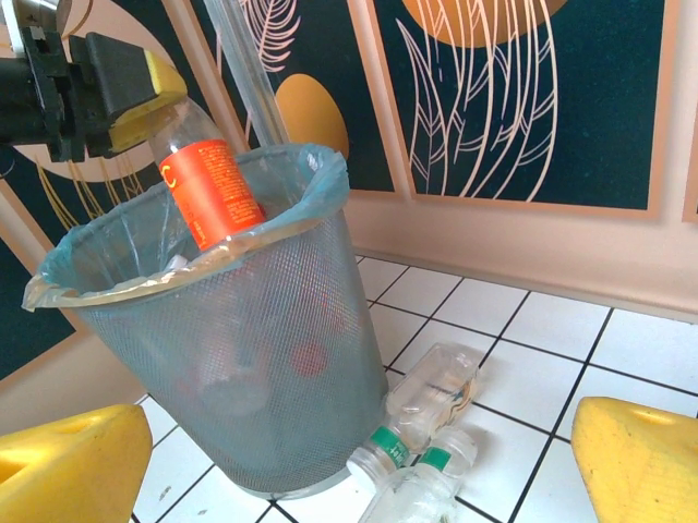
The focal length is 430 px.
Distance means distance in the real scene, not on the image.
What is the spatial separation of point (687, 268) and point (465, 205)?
0.273m

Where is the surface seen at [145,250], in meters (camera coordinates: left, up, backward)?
(0.209, 0.016, -0.442)

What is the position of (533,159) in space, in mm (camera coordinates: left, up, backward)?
(-225, 129, -521)

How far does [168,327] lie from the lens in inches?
11.36

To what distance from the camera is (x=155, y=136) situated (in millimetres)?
329

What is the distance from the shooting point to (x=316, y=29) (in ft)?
2.034

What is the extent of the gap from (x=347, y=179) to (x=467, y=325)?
1.002 feet

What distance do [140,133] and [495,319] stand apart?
1.485ft

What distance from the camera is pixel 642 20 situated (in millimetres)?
383

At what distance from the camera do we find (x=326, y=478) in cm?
41.8

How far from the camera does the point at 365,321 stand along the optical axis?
40.9 cm

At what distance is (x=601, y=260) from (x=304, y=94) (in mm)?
508

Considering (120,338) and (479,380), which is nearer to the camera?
(120,338)

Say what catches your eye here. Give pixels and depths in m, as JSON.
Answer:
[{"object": "bin", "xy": [252, 361], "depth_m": 0.323}]

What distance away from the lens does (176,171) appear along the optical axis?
32.9 centimetres

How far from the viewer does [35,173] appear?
1.837 feet

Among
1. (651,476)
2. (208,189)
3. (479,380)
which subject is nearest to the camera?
(651,476)
